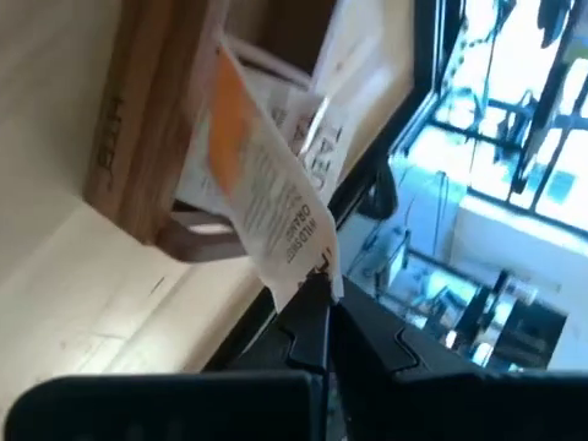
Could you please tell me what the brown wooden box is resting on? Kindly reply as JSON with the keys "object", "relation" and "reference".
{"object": "brown wooden box", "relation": "on", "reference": "light wooden table"}

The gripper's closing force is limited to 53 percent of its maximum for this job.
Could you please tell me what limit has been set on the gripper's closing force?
The closing force is limited to 53 percent of its maximum.

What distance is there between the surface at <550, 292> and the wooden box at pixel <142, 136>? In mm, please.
5113 mm

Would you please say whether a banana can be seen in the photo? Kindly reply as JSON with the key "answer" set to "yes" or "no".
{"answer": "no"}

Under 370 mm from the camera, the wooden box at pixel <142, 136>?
yes

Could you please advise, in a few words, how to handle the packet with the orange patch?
Grip gently; avoid crushing or tearing.

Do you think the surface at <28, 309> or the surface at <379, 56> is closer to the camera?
the surface at <28, 309>

